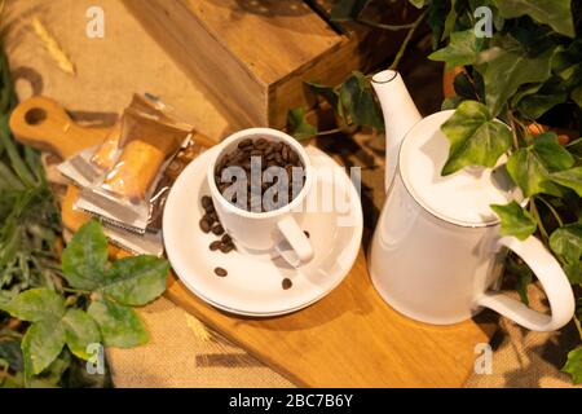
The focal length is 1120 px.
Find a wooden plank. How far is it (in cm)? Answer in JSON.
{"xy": [349, 340], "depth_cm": 86.1}
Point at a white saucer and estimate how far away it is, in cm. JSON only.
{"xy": [261, 271], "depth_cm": 87.0}
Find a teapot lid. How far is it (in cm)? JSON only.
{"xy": [455, 186], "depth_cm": 74.3}
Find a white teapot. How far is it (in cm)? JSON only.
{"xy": [449, 228], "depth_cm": 74.3}
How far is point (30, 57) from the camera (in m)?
1.023
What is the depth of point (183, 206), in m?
0.887
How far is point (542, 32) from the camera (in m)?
0.728
